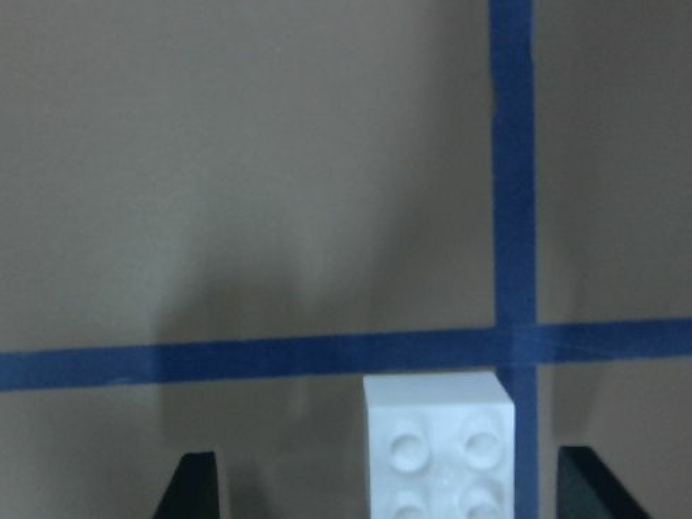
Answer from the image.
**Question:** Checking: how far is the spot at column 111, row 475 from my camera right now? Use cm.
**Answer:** It's 17.3 centimeters away.

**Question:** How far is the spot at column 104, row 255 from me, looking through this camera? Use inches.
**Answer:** That's 6.4 inches.

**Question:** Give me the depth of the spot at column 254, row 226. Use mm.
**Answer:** 161 millimeters or so.

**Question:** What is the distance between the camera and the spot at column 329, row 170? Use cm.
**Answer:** It's 15.9 centimeters away.

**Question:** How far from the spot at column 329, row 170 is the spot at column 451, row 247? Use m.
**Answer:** About 0.036 meters apart.

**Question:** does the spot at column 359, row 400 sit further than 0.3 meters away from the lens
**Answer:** No.

